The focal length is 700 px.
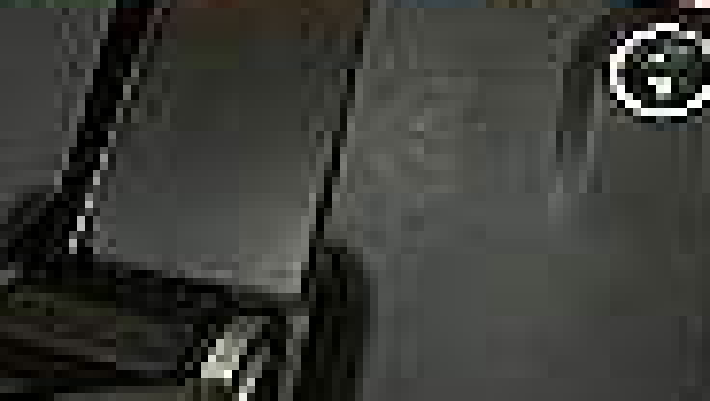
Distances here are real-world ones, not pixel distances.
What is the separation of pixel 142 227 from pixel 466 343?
0.236 m

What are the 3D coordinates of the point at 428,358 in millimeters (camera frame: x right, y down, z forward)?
(40, 89, 405)

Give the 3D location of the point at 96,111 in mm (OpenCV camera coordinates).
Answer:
(-189, -65, 491)

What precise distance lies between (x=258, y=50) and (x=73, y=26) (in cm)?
14.0

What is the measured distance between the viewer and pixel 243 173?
48.5 cm

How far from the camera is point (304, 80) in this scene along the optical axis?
1.656 ft

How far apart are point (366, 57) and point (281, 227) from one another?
4.93 inches

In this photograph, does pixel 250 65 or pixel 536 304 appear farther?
pixel 250 65

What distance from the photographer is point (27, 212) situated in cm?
46.4

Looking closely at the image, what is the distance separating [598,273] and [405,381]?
0.123m

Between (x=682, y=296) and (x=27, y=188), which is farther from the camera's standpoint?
(x=27, y=188)

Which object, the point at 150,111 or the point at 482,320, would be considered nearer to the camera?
the point at 482,320

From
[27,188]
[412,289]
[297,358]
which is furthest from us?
[27,188]

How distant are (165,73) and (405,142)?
20.6 cm

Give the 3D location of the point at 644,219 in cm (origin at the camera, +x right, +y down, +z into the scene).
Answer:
(15.9, 1.0, 41.0)

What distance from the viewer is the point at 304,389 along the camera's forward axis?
1.303 feet

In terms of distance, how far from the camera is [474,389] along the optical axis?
40.1cm

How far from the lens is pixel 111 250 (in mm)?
484

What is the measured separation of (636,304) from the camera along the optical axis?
404mm

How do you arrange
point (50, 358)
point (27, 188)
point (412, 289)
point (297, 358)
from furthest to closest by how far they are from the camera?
point (27, 188) → point (412, 289) → point (297, 358) → point (50, 358)

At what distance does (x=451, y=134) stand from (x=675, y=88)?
0.402 feet

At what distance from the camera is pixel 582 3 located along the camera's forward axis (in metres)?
0.437

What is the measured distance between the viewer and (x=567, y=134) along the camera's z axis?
424mm
